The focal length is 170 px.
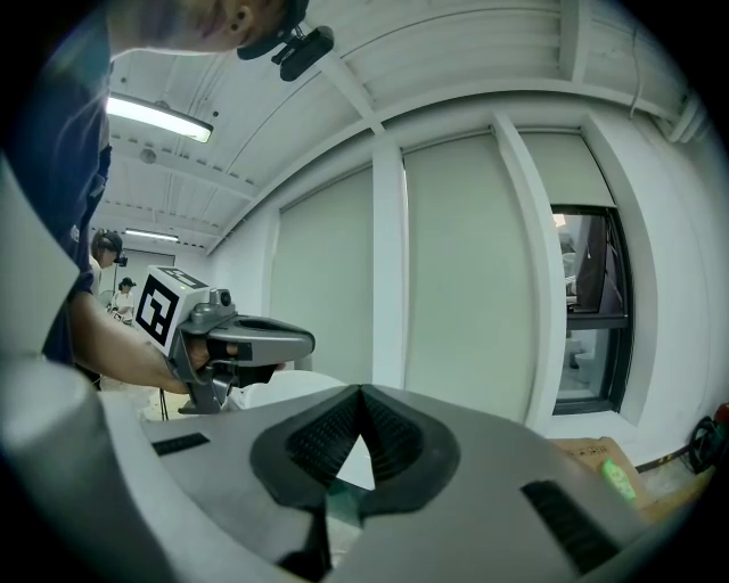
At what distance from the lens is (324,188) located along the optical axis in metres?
1.668

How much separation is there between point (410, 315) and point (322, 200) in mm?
1460

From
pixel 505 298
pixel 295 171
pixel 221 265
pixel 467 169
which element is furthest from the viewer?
pixel 221 265

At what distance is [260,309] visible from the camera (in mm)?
1872

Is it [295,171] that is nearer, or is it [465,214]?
[465,214]

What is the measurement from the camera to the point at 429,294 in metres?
1.066

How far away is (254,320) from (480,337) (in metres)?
1.094

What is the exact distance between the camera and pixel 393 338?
1.054 m

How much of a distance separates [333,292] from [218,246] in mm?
3895

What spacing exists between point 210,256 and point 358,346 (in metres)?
5.019

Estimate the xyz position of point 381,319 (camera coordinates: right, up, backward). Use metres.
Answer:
(0.107, -0.155, -1.104)

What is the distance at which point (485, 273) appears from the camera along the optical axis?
89.9cm

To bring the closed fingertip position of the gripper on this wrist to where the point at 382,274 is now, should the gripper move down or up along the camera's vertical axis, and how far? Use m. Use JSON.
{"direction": "up", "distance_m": 0.187}

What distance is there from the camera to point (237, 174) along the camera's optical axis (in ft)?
5.405

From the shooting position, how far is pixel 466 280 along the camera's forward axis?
95.8 centimetres

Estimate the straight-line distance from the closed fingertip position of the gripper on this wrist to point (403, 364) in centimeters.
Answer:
107.0

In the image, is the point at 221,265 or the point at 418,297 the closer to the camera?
the point at 418,297

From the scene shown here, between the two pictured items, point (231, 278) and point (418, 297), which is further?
point (231, 278)

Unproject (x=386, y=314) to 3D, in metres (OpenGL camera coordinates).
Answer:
(0.141, -0.124, -1.086)

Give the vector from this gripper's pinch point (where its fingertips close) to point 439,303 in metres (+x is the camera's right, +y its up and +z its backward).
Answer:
(0.476, 0.003, -0.926)

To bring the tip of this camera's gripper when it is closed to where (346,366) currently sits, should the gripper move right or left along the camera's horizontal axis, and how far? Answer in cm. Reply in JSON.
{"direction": "left", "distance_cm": 13.7}

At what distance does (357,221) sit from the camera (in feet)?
4.596

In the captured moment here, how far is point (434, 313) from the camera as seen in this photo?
3.419 ft

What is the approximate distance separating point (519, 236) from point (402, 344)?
987 millimetres

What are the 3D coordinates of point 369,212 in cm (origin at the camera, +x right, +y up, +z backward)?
(4.2, 69.0, -134.5)

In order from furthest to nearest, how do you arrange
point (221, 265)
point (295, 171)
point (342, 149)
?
1. point (221, 265)
2. point (295, 171)
3. point (342, 149)

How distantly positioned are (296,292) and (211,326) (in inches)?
65.07
